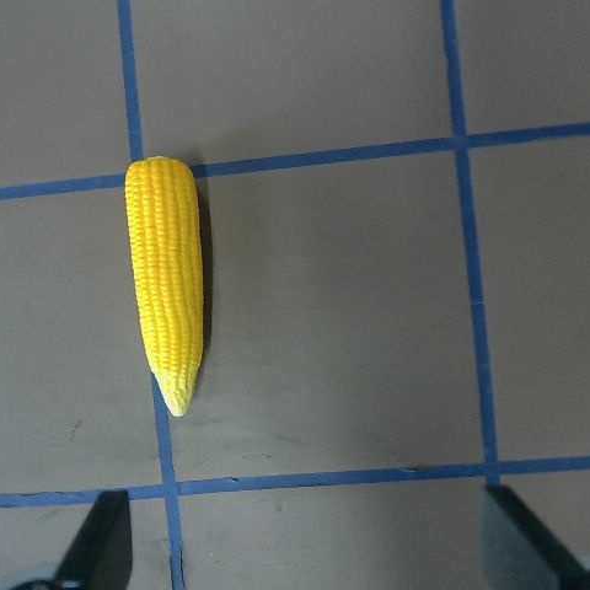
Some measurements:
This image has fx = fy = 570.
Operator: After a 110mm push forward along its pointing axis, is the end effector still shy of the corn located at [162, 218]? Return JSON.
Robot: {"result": true}
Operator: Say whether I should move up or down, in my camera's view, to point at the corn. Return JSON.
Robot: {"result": "up"}
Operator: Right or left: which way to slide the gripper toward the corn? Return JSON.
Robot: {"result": "left"}
